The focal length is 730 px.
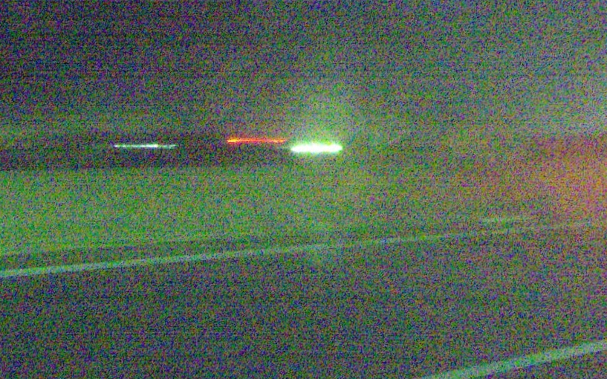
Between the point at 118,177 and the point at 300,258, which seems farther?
the point at 118,177

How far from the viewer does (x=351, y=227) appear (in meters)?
10.8

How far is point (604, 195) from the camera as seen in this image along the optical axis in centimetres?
1479

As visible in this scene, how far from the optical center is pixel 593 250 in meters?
9.37

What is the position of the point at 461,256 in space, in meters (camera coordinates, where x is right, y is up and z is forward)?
(1.72, -0.70, 8.56)

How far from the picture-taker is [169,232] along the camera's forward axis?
9229 mm

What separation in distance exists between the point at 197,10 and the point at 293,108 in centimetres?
829

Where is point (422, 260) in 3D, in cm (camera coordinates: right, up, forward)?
(123, -71, 809)

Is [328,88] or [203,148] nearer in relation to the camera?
[203,148]

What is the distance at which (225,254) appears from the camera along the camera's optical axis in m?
8.29

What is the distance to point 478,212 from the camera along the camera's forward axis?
1259 cm

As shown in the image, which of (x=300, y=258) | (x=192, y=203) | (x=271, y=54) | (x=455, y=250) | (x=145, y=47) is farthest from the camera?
(x=271, y=54)

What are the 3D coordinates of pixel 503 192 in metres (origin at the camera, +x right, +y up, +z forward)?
(3.36, -0.02, 13.14)

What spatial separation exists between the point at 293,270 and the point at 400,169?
4.88 metres

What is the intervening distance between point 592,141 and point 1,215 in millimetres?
11571

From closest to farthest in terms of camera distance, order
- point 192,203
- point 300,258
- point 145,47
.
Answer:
point 300,258, point 192,203, point 145,47

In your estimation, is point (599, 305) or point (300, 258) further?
point (300, 258)

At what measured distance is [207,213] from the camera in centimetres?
964

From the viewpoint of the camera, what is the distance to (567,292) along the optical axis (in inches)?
281

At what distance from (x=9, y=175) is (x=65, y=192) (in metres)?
0.69

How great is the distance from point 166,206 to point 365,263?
2778 mm

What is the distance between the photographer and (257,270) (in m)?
7.39

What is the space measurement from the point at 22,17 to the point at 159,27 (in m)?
7.39
